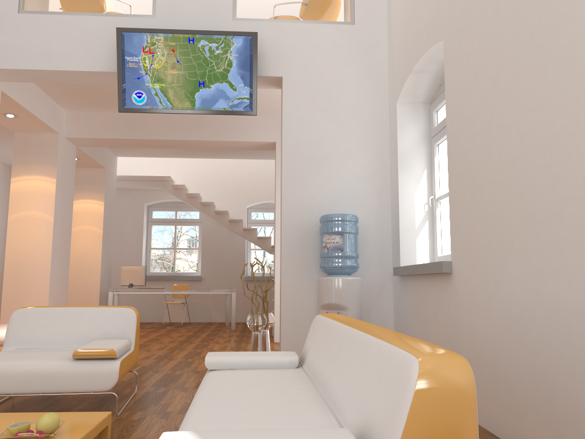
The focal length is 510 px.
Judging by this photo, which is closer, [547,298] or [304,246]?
[547,298]

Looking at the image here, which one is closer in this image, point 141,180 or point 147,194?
point 141,180

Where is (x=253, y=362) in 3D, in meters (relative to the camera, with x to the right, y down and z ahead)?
(-0.22, 0.80, 2.85)

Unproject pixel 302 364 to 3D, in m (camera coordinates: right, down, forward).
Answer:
(0.06, 0.84, 2.91)

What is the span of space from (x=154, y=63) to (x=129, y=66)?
25cm

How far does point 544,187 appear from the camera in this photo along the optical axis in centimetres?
237

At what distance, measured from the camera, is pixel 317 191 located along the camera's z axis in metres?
5.17

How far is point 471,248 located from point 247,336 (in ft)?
18.1

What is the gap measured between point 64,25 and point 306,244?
11.0 ft

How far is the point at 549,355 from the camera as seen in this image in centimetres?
231

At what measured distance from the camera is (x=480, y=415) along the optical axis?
3.03m

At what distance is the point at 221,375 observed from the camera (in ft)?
8.69

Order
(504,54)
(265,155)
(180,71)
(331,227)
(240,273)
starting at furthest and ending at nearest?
(240,273) → (265,155) → (180,71) → (331,227) → (504,54)

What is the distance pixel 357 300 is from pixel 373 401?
3208 millimetres

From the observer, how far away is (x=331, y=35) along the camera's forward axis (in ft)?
17.7

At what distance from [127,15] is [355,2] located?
2424 millimetres

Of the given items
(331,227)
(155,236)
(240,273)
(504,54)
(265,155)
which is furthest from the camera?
(155,236)

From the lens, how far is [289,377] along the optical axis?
2.55 m

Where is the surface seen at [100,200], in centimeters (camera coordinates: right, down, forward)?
(-358, -35, 947)

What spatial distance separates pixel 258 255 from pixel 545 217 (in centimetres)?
1141

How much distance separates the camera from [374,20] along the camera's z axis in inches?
214

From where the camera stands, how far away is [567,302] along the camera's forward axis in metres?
2.18
